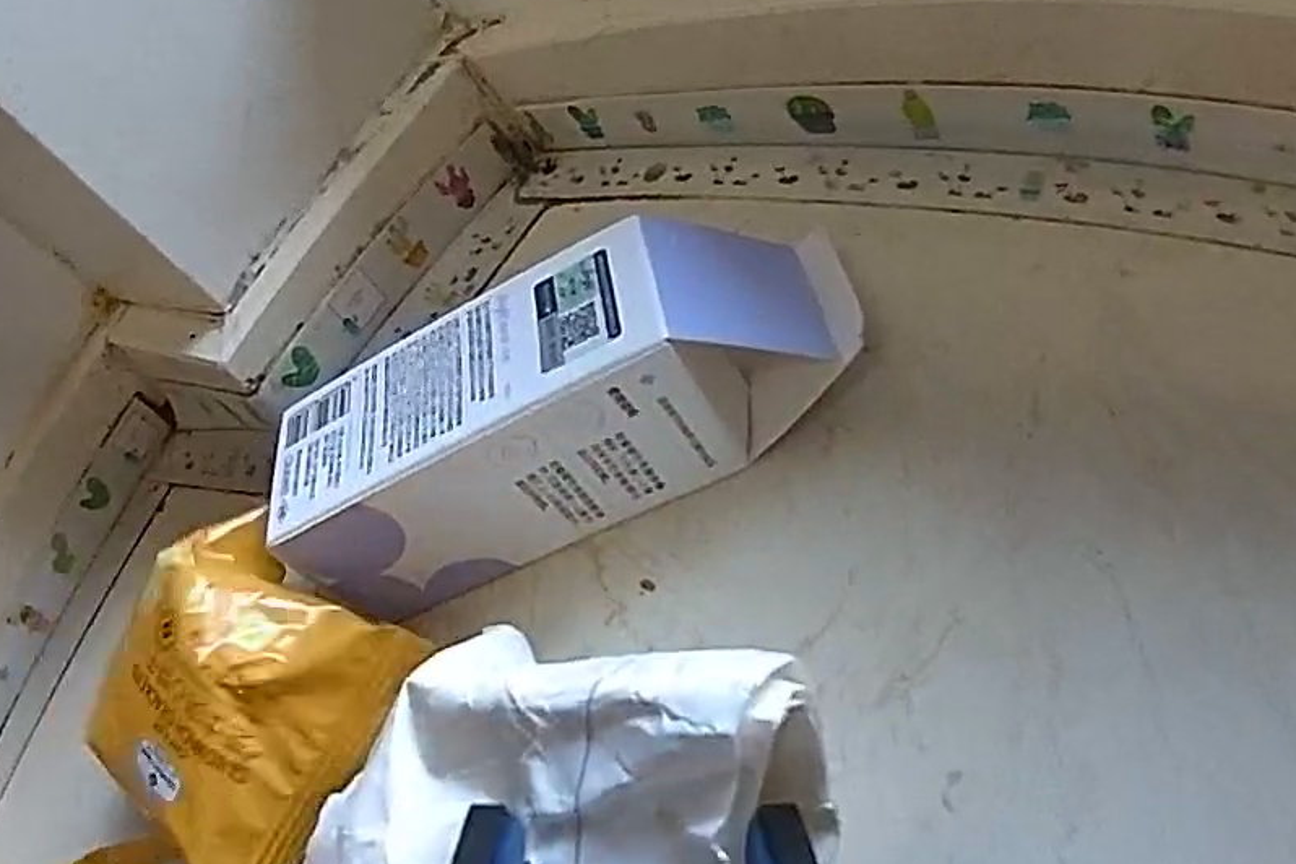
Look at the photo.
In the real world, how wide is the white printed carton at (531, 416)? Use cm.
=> Close to 4.8 cm.
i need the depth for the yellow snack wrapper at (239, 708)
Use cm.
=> Somewhere near 16.7 cm.
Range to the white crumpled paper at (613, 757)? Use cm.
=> The camera is 11.4 cm from the white crumpled paper at (613, 757).
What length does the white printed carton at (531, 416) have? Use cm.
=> Somewhere around 11.4 cm.
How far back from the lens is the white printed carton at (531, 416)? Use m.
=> Roughly 0.157 m from the viewpoint.
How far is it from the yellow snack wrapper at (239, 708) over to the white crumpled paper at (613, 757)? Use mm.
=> Roughly 86 mm in a straight line.
